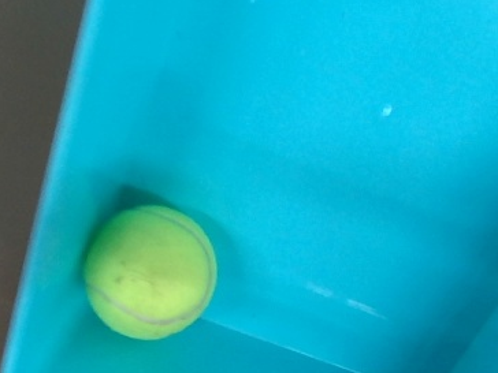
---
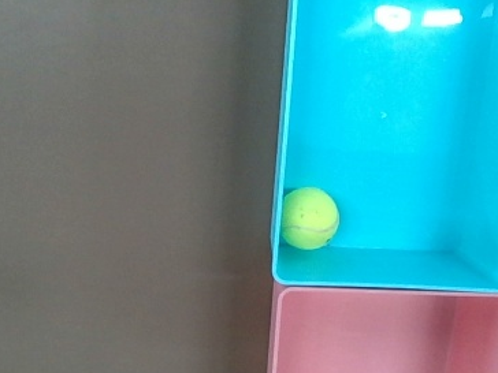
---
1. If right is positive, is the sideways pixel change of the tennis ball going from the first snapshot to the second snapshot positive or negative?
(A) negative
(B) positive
(B) positive
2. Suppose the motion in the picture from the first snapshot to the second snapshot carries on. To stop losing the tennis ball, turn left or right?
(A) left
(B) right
(B) right
